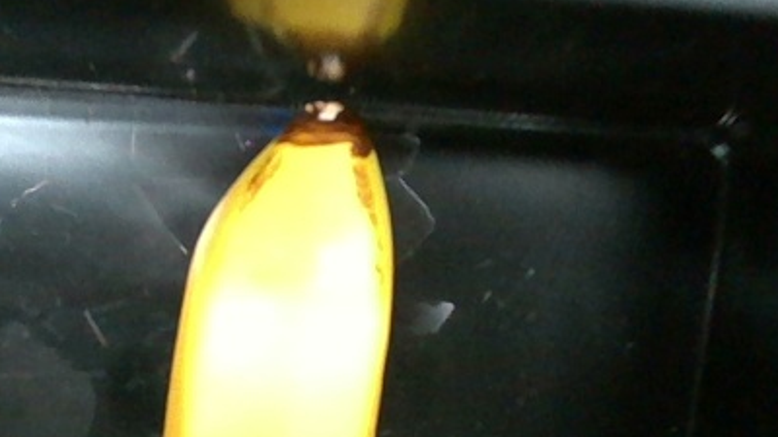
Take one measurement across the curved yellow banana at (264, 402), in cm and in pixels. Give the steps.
Physical span ≈ 3.5 cm
Edges: (169, 390), (376, 417)
Span in pixels = √((376 − 169)² + (417 − 390)²) = 209 px
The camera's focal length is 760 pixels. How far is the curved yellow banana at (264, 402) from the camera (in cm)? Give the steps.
Depth = focal length × physical span ÷ span in pixels = 760 × 3.5 ÷ 209 = 12.7 cm
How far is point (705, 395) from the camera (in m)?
0.167
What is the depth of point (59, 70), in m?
0.149
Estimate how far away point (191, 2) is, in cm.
10.4
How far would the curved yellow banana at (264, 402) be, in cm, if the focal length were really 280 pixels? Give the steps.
Depth = focal length × physical span ÷ span in pixels = 280 × 3.5 ÷ 209 = 4.7 cm
